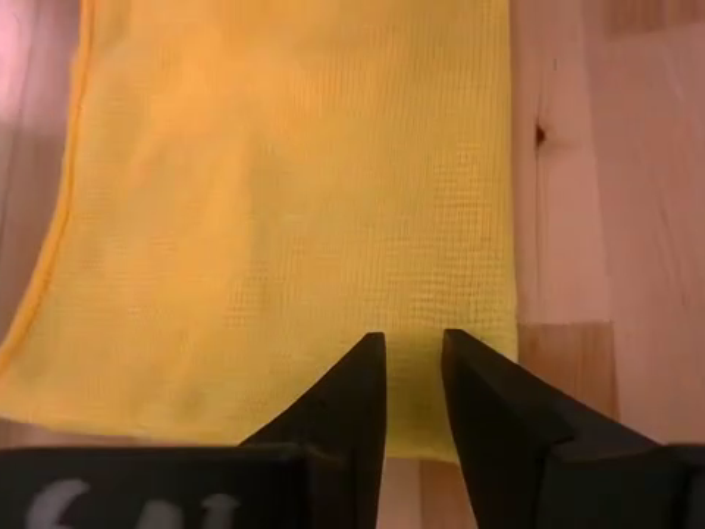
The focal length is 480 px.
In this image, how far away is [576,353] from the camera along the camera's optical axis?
0.109 m

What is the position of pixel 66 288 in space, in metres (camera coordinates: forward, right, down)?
(0.159, -0.094, 0.008)

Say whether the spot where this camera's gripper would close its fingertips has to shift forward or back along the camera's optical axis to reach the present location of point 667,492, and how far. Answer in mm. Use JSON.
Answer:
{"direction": "back", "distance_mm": 73}

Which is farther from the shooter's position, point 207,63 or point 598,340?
point 207,63

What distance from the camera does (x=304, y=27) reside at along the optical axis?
5.87 inches

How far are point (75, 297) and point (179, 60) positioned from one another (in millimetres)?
87

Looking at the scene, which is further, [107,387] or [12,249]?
[12,249]

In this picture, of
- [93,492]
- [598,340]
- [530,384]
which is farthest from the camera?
[598,340]

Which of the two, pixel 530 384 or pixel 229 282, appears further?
pixel 229 282

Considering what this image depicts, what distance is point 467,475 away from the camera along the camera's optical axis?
0.086 metres

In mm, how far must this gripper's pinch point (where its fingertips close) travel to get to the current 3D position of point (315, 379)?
30

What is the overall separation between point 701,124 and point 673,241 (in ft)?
0.097

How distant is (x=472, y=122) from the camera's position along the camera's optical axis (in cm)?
12.6

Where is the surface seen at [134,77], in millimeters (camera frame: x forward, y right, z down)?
(170, -77, -66)

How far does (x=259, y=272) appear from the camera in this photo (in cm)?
13.7

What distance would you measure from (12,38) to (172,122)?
11.4 centimetres

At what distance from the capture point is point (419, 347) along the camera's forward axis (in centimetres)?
11.8

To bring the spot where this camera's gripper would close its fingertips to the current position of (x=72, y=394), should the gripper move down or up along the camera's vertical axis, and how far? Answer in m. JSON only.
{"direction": "down", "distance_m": 0.020}

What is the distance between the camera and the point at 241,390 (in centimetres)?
13.1

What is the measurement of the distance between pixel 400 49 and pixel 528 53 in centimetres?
3.6

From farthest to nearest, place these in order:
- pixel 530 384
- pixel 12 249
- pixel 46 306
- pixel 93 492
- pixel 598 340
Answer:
pixel 12 249 → pixel 46 306 → pixel 598 340 → pixel 530 384 → pixel 93 492

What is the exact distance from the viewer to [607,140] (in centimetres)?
11.6

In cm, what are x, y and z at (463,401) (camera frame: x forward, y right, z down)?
(8.6, 2.0, 2.5)

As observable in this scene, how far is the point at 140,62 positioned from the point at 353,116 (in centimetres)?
8.8

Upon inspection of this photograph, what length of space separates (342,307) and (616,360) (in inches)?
2.63

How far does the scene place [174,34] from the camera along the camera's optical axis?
0.168 m

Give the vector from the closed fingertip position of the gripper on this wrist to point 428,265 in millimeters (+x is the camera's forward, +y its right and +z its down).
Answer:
(13, 6, -20)
